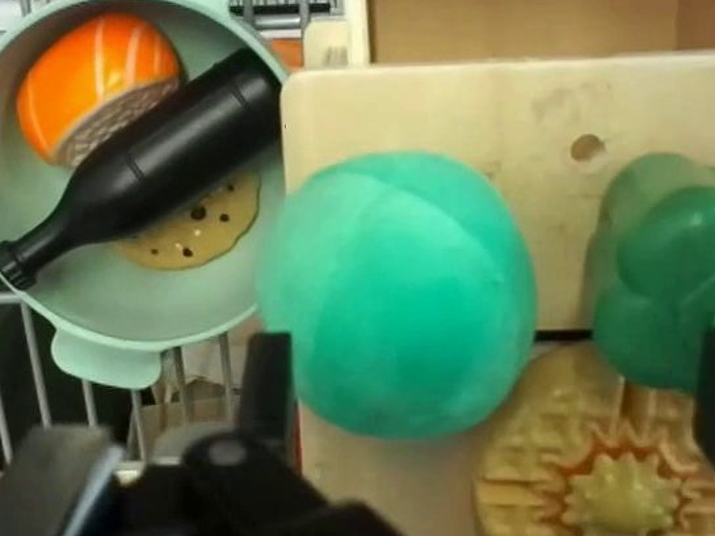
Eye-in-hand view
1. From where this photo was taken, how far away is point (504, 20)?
324 mm.
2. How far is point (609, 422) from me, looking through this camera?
241 mm.
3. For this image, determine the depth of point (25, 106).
315 mm.
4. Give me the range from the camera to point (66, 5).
286 mm.
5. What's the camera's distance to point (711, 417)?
174 mm.
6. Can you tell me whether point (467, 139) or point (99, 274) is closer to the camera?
Point (467, 139).
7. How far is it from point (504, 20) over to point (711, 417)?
186 mm.
